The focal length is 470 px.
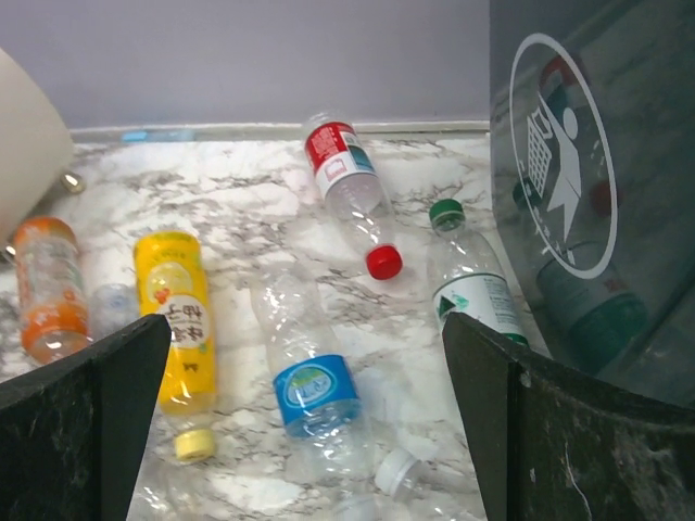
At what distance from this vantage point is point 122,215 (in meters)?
0.590

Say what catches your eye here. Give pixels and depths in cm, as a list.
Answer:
- green-capped bottle [469,277]: 37.6 cm

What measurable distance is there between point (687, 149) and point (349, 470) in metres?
0.310

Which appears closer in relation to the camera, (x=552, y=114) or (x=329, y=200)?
(x=552, y=114)

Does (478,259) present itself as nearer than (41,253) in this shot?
Yes

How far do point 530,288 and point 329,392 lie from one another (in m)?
0.181

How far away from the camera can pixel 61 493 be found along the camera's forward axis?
86 mm

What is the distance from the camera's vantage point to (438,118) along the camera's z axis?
1.929ft

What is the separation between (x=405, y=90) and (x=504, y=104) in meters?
0.253

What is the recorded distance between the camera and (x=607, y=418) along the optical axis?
0.067m

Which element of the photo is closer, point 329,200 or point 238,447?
point 238,447

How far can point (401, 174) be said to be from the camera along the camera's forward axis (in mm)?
545

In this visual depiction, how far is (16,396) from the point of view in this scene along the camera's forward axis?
80 millimetres

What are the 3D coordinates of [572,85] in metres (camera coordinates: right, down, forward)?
(0.100, -0.078, 0.213)

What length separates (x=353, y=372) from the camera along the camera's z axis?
0.414 m

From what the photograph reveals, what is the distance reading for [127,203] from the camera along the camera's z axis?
60.3 cm

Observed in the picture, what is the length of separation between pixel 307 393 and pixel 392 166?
11.98 inches

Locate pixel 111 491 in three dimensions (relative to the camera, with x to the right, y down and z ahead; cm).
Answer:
(-5.5, 5.4, 10.6)
